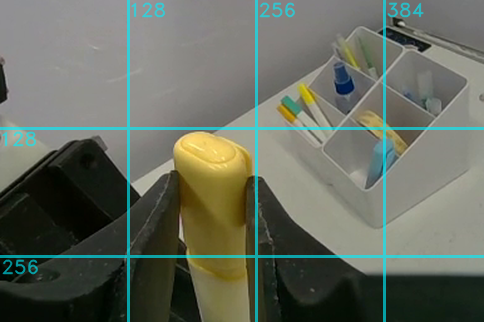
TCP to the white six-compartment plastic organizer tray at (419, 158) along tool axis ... 231 mm
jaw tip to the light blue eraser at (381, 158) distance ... 386 mm
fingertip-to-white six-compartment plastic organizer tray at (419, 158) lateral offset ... 203 mm right
